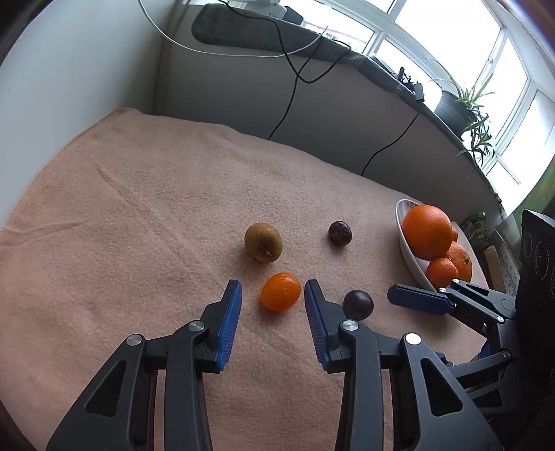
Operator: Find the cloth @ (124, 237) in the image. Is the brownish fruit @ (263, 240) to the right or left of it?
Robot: right
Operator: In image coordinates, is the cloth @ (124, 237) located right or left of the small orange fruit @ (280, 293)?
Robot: left
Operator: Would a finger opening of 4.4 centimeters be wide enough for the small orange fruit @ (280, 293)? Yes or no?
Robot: yes
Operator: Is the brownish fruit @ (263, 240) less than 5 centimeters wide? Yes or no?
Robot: yes
